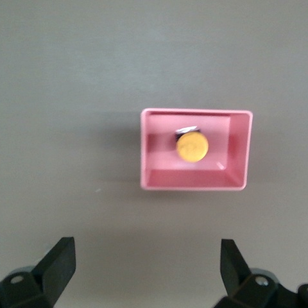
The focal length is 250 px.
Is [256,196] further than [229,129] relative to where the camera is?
Yes

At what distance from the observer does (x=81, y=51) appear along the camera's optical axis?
368 mm

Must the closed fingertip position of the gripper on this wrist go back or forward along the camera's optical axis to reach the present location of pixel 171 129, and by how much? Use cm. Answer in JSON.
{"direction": "forward", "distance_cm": 22.8}

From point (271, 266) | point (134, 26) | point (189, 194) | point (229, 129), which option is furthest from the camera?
point (271, 266)

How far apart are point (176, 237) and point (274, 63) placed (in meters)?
0.327

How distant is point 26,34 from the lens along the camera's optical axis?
363 millimetres

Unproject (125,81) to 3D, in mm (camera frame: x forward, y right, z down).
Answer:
(377, -42, -109)

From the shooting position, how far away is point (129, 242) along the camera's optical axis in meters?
0.434

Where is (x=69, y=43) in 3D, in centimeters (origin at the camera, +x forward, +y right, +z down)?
(36.6, -12.2, -16.1)

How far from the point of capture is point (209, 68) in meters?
0.373

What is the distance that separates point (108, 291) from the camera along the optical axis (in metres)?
0.455

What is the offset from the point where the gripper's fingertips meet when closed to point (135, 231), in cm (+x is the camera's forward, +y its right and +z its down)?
(26.6, -2.9, 7.4)

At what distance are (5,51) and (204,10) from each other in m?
0.294

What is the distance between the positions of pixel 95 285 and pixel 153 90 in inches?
14.19

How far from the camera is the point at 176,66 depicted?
0.372 meters

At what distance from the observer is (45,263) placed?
4.78 inches

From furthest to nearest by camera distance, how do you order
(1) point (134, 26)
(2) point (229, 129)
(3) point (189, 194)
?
(3) point (189, 194) → (2) point (229, 129) → (1) point (134, 26)

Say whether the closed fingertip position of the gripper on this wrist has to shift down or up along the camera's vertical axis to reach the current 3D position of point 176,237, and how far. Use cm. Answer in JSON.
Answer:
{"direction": "down", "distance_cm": 8.6}

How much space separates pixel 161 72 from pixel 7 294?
334 millimetres

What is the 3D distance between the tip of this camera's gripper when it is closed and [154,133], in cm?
24.7

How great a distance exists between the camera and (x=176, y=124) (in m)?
0.389

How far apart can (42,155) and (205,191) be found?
10.68 inches

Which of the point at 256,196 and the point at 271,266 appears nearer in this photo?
the point at 256,196

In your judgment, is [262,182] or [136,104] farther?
[262,182]

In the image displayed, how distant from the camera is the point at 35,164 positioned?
403 mm

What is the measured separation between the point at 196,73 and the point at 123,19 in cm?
13.0

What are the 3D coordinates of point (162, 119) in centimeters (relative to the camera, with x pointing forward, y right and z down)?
(38.8, 1.3, -5.3)
